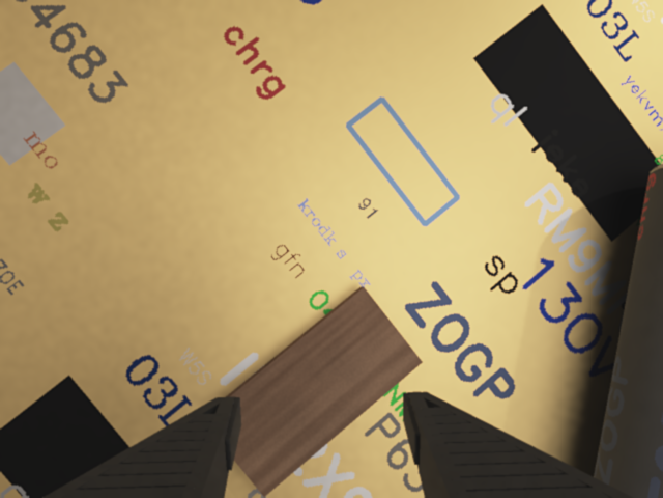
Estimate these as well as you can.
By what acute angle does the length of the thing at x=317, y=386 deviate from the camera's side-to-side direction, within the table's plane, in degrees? 38
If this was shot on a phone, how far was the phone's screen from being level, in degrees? 8
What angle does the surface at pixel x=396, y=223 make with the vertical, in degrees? 90
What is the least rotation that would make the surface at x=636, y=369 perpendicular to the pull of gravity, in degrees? 82
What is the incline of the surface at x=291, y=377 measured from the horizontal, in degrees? 0
